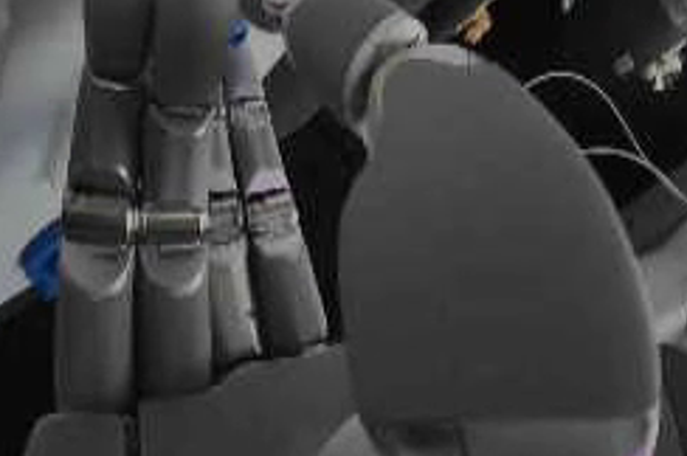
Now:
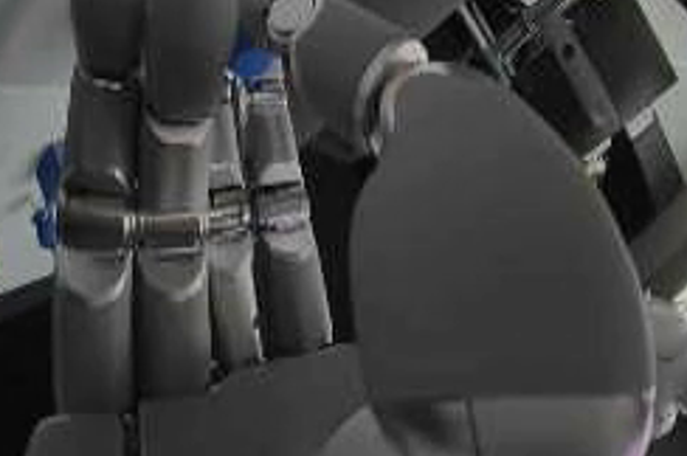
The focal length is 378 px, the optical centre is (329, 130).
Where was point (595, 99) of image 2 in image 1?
out of view
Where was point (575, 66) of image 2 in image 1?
out of view
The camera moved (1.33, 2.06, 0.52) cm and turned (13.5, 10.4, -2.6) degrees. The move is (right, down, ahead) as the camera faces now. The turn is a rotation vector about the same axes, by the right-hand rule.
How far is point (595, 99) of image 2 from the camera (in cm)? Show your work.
Match in image 1: out of view, so can't triangulate
Depth by eye: about 91.8 cm
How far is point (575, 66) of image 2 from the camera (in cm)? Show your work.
Match in image 1: out of view, so can't triangulate
Depth by eye: about 92.7 cm
